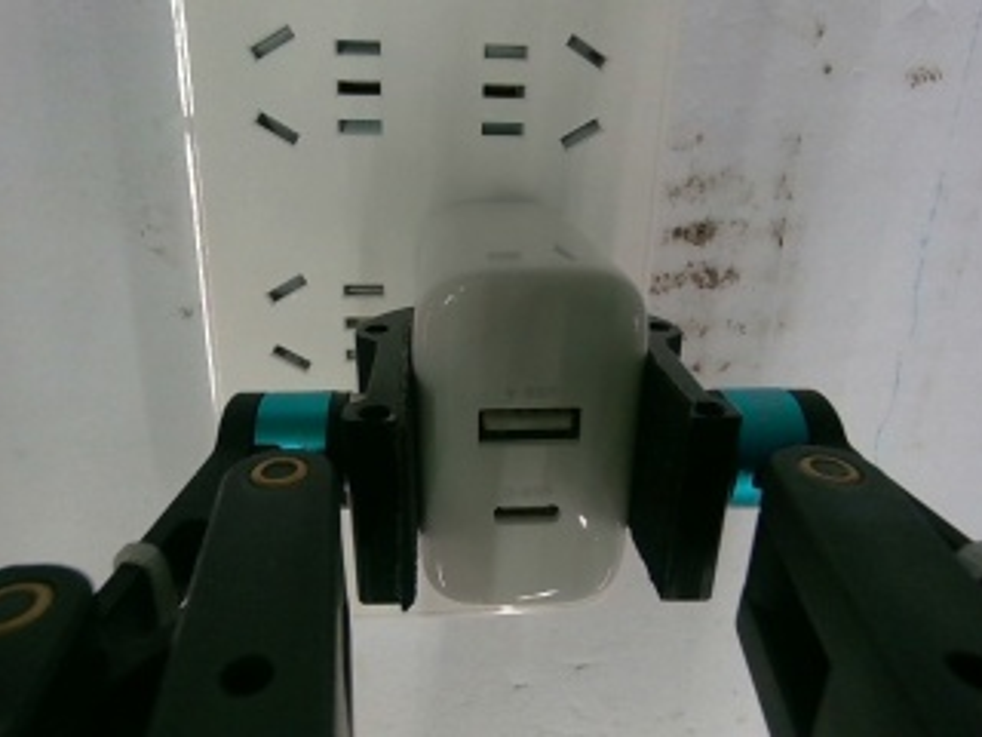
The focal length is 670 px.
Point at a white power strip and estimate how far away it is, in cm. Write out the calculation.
Location: (388, 109)
Edge pixels: (201, 199), (661, 199)
Size in pixels = 661 - 201 = 460 px
Actual size ≈ 8.5 cm
Distance = focal length · actual size / size in pixels = 670 · 8.5 / 460 = 12.4 cm
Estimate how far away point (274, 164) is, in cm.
11.7
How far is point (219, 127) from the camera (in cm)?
11.4
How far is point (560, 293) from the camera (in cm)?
8.8
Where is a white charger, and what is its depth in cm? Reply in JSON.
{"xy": [532, 314], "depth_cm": 8.9}
